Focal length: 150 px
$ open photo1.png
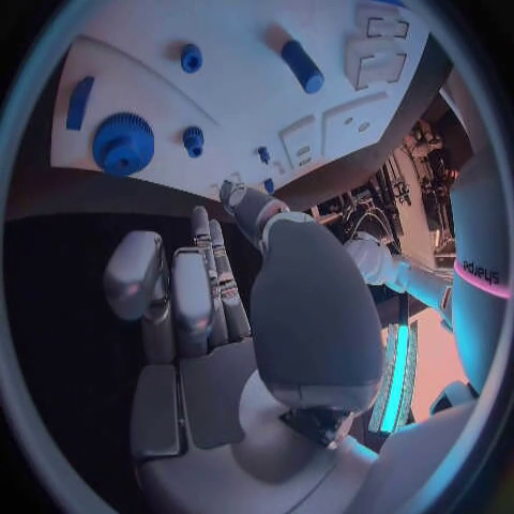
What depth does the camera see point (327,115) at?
0.147 metres
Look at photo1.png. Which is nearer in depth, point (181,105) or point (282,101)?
point (181,105)
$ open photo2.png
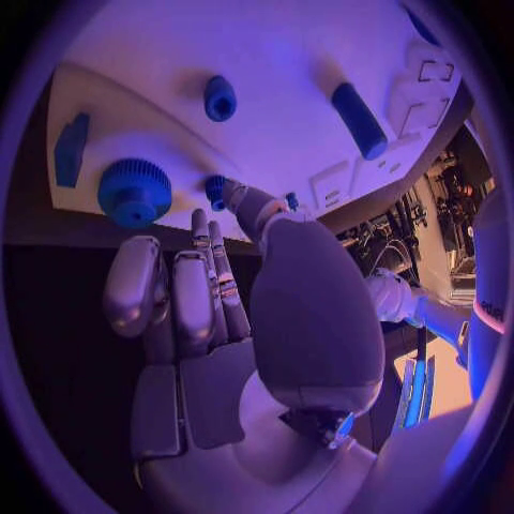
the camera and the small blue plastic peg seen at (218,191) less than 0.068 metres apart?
no
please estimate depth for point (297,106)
0.067 metres
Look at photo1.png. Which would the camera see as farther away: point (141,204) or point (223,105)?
point (141,204)
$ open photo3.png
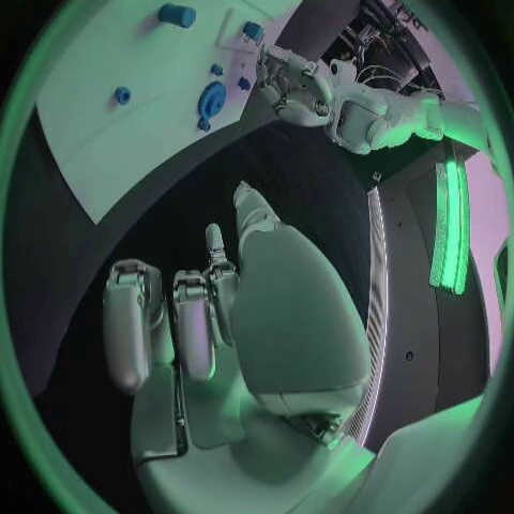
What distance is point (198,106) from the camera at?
0.185 metres
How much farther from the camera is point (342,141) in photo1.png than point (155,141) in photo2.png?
0.146 metres
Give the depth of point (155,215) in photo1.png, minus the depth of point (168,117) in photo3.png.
0.089 metres
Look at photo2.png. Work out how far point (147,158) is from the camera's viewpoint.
0.072 metres
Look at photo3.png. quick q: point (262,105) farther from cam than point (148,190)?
yes
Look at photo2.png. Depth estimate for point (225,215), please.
0.183 metres
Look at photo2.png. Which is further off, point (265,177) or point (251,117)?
point (265,177)
